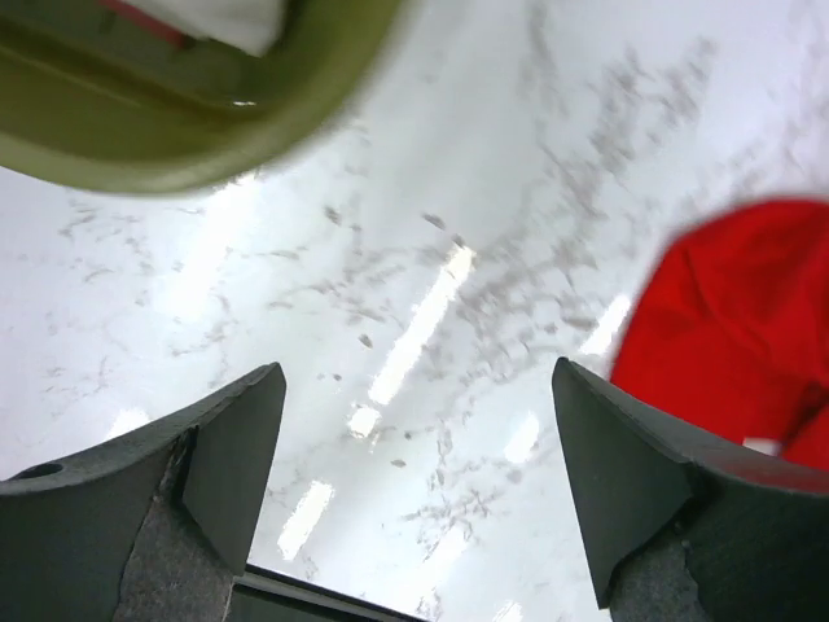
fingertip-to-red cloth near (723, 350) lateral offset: 225mm right.
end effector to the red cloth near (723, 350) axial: 134mm.
